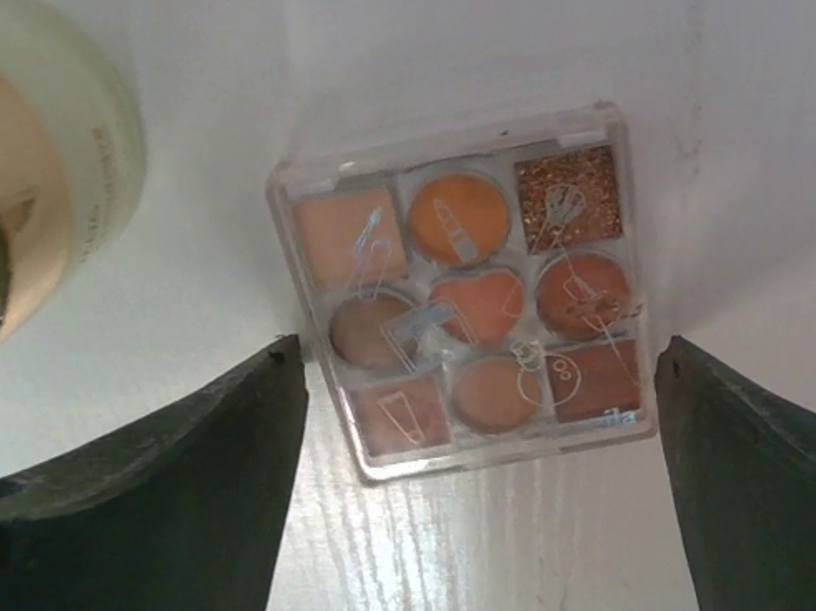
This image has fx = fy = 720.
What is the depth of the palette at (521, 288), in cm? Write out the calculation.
Physical size: about 6.7 cm
Edge pixels: (311, 326), (639, 267)
Size in pixels = sqrt((639 - 311)^2 + (326 - 267)^2) = 333 px
Distance = focal length * physical size / size in pixels = 720 * 6.7 / 333 = 14.5 cm
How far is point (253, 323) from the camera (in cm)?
14.8
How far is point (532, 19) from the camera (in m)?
0.126
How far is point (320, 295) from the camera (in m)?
0.142
